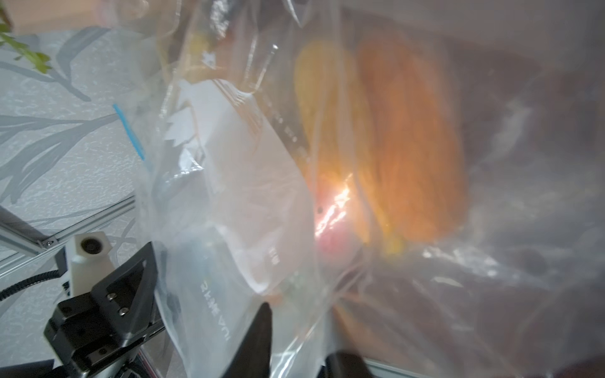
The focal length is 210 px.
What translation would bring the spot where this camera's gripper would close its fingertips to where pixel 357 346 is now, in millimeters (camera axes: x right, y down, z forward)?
(112, 213, 288)

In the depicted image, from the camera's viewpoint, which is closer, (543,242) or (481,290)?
(543,242)

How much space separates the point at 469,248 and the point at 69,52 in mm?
625

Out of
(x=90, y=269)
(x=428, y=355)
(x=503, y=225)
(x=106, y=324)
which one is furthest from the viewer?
(x=428, y=355)

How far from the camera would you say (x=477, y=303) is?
0.226 metres

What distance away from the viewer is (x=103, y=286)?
0.213 meters

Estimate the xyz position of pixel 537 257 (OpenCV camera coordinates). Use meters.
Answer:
(0.199, 0.052, 0.174)

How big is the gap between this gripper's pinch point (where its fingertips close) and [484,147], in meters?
0.178

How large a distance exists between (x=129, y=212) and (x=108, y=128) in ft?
1.279

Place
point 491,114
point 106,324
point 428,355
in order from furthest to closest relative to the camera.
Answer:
point 428,355 > point 106,324 > point 491,114

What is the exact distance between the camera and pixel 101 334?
198 mm

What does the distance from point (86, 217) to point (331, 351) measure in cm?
94.1

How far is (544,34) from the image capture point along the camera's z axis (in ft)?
0.401

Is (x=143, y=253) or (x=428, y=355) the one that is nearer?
(x=143, y=253)

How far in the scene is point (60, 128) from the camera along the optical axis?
435 millimetres

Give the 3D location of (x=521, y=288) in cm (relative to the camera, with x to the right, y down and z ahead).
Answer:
(20.5, 8.3, 19.3)

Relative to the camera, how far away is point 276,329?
16.7 centimetres

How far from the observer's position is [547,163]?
0.146 metres

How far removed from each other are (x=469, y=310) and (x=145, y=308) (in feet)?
1.121

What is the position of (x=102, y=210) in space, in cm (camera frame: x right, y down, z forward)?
(-66.0, 6.6, 72.4)

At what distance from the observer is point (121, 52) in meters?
0.403

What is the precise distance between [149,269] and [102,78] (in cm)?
41.7

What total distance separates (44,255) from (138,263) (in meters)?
0.698

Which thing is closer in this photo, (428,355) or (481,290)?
(481,290)

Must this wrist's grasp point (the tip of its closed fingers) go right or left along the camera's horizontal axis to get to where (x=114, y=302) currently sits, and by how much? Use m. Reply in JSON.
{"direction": "left", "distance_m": 0.176}

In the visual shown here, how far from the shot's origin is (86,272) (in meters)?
0.236

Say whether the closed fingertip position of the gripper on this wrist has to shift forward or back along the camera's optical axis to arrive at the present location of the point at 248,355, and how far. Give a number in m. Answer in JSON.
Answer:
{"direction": "back", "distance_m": 0.029}
